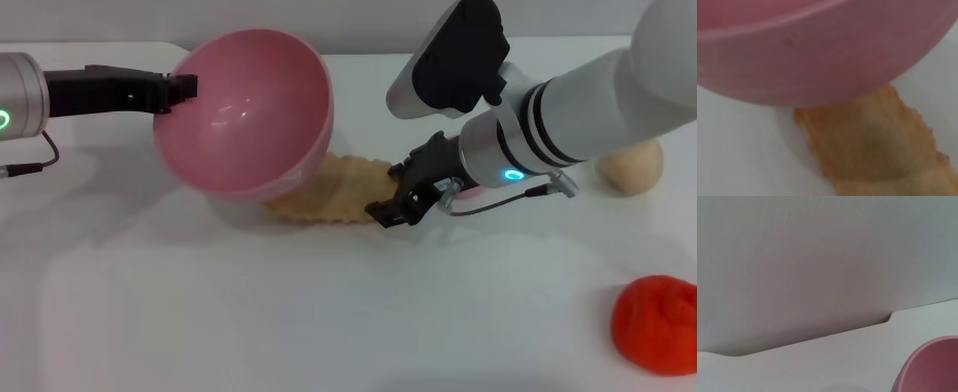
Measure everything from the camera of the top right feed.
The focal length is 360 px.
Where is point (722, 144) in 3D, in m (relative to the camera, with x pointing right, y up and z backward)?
(-0.065, -0.029, -0.233)

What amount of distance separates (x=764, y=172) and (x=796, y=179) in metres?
0.020

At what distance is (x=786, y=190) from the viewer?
21.7cm

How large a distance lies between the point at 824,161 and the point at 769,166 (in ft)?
0.110

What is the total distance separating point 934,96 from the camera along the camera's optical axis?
260mm

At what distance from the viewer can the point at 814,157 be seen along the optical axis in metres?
0.228

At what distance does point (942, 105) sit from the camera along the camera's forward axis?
0.834 feet

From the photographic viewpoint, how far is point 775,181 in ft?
0.723

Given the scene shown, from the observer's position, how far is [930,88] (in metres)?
0.265

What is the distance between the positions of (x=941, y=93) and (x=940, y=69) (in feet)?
0.078

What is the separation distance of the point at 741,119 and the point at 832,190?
76 mm

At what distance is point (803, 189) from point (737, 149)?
0.160ft

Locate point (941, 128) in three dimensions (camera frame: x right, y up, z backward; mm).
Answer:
(76, -21, -242)

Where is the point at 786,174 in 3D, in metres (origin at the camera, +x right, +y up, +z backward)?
(-0.024, -0.046, -0.223)

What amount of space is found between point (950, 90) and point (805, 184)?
12.5 centimetres

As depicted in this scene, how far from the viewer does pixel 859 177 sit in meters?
0.213

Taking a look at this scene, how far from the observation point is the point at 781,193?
8.52 inches

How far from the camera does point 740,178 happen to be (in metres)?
0.221
